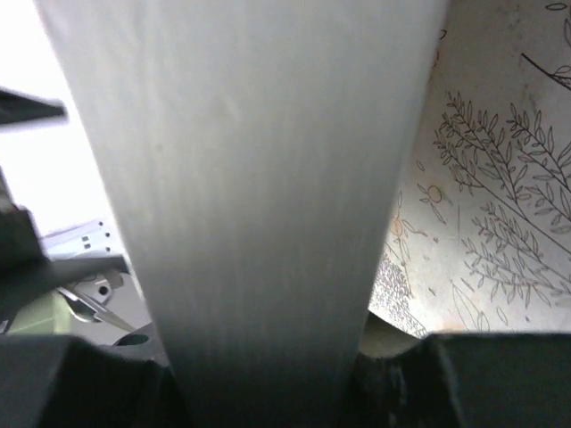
> please estimate depth for the spot at pixel (299,406)
Give it in inches.
3 inches
> How much further from the lens than the spot at pixel (483,259) is the spot at pixel (18,260) in inches?
3 inches
> At what distance from the camera does the spot at pixel (416,264) appear in inches?
8 inches
